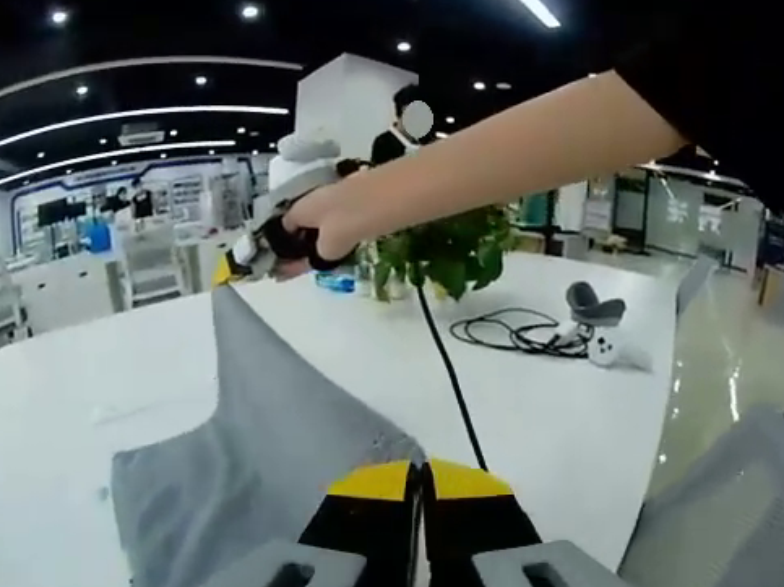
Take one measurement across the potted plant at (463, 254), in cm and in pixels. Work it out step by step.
Real span ≈ 33.9 cm
Opposite edges: (373, 279), (514, 241)
Span in pixels = √((514 − 373)² + (279 − 241)²) = 146 px
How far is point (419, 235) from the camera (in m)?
0.75
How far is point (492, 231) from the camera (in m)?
0.75
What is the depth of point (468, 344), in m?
0.67
